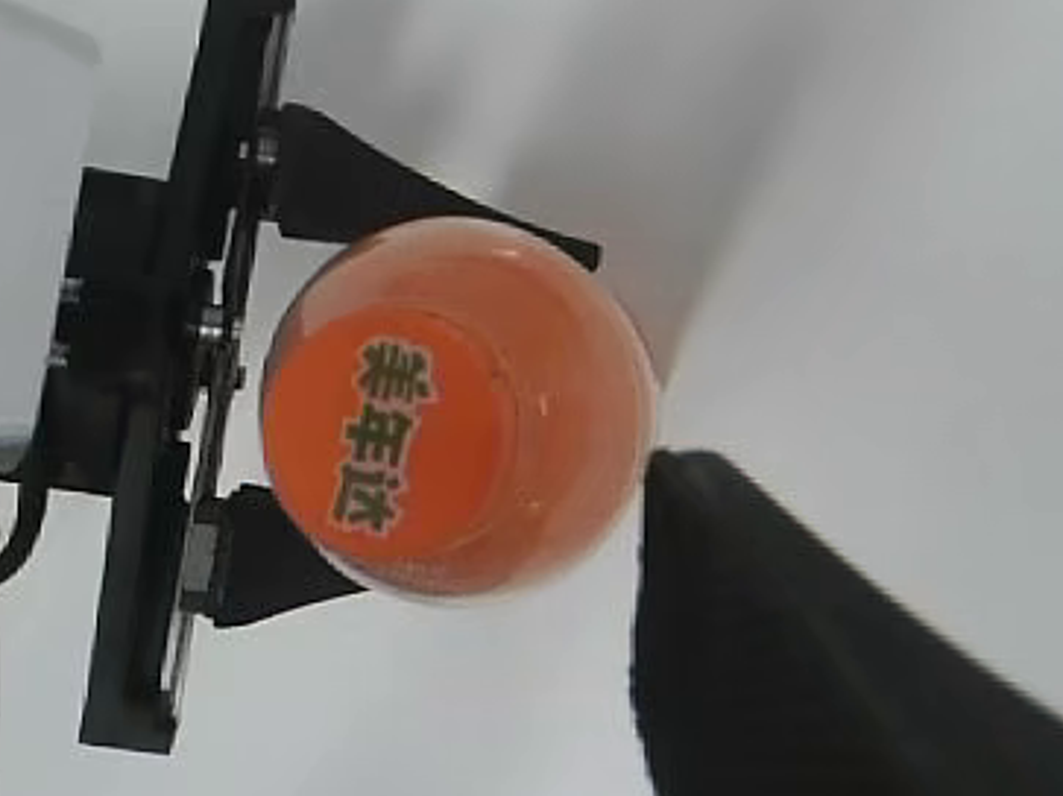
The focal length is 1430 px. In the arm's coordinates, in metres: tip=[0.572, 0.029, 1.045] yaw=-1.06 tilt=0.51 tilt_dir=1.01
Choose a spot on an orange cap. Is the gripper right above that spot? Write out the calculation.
Orange cap: at (390, 411)
Where the gripper would land: (412, 497)
Gap right in the picture: about -0.002 m
Gap up in the picture: about 0.010 m
Picture right, in the arm's axes = (cos(yaw), sin(yaw)) = (cos(-1.06), sin(-1.06)) = (0.489, -0.872)
Picture up, in the arm's axes = (-sin(yaw), cos(yaw)) = (0.872, 0.489)
Move = gap right * picture right + gap up * picture up = -0.002 * (0.489, -0.872) + 0.010 * (0.872, 0.489) = (0.008, 0.007) m
Goal = tip + move = (0.572, 0.029) + (0.008, 0.007) = (0.580, 0.036) m
Length of the move = sqrt(0.008^2 + 0.007^2) = 0.011 m
Lined up (within 0.02 m)? 0.011 < 0.02, so yes
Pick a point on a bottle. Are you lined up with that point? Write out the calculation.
Bottle: at (455, 378)
Where the gripper would land: (412, 497)
Gap right in the picture: about 0.005 m
Gap up in the picture: about 0.013 m
Picture right, in the arm's axes = (cos(yaw), sin(yaw)) = (cos(-1.06), sin(-1.06)) = (0.489, -0.872)
Picture up, in the arm's axes = (-sin(yaw), cos(yaw)) = (0.872, 0.489)
Move = gap right * picture right + gap up * picture up = 0.005 * (0.489, -0.872) + 0.013 * (0.872, 0.489) = (0.014, 0.002) m
Goal = tip + move = (0.572, 0.029) + (0.014, 0.002) = (0.586, 0.031) m
Length of the move = sqrt(0.014^2 + 0.002^2) = 0.014 m
Lined up (within 0.02 m)? 0.014 < 0.02, so yes
